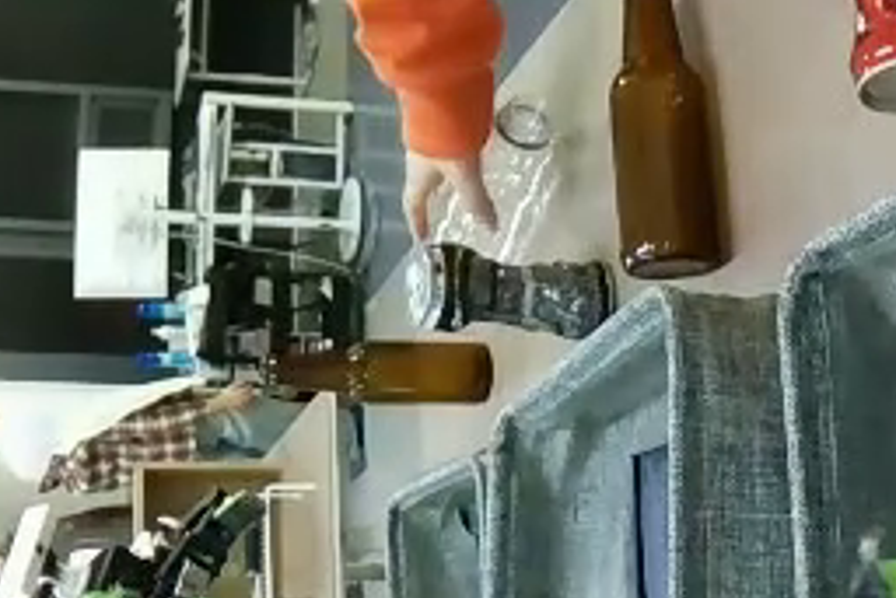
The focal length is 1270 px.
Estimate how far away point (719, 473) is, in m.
0.500
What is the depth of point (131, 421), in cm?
398.1
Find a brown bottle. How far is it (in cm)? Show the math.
Location: (663, 155)
Edge pixels: (609, 117), (704, 110)
Size in pixels = √((704 - 609)² + (117 - 110)²) = 95 px
True size ≈ 5.3 cm
Distance from the camera = focal length × true size / size in pixels = 1270 × 5.3 / 95 = 70.9 cm
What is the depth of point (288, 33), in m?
5.275
